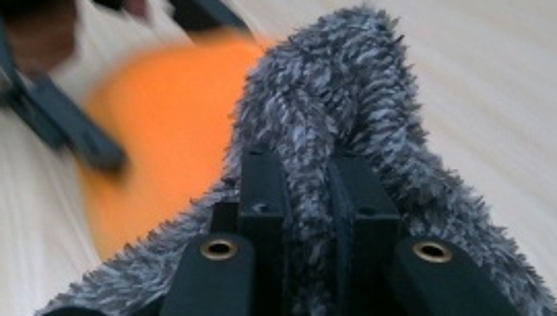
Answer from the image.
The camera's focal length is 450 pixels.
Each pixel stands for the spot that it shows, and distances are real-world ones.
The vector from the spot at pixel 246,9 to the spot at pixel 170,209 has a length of twelve inches.
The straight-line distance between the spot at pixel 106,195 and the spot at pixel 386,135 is four inches.
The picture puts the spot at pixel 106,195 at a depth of six inches.
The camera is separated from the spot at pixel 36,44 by eight inches.
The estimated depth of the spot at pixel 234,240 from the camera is three inches.
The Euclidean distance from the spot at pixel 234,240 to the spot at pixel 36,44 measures seven inches.
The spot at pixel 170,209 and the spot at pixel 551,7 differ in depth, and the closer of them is the spot at pixel 170,209.
